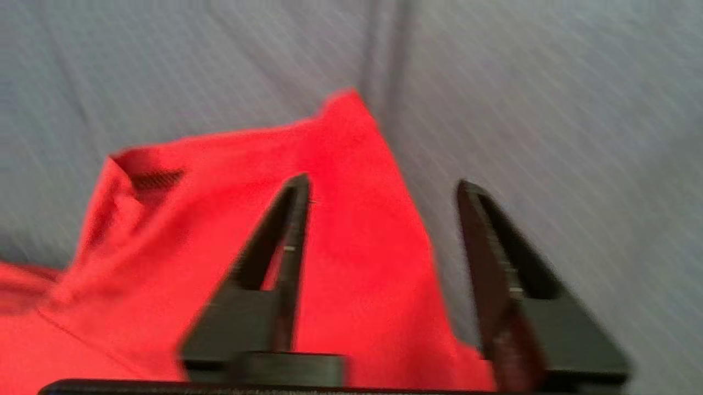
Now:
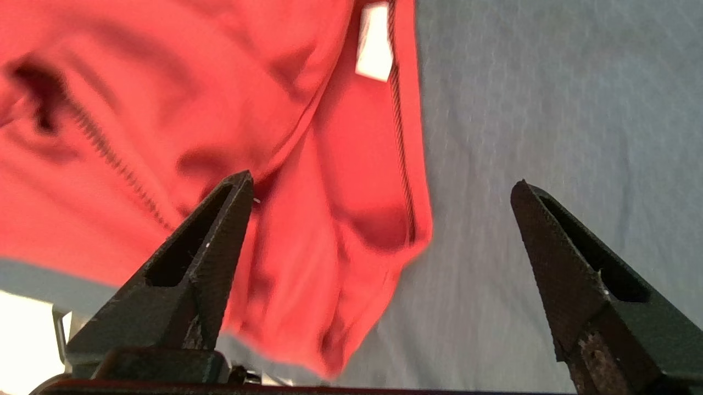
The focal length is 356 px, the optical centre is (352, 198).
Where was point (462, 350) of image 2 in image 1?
out of view
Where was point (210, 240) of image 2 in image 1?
on the gripper
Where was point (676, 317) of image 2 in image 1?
on the gripper
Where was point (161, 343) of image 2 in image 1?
on the gripper
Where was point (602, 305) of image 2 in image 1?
on the gripper
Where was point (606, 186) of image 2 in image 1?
out of view
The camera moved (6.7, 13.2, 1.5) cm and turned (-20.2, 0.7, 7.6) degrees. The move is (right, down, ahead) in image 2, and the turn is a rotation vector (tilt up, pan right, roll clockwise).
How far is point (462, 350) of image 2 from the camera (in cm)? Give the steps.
In image 1: out of view, so can't triangulate
Depth by eye ≈ 17.5 cm
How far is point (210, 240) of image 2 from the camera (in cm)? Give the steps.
In image 1: it moves with the camera, so can't triangulate
Depth by eye ≈ 8.4 cm
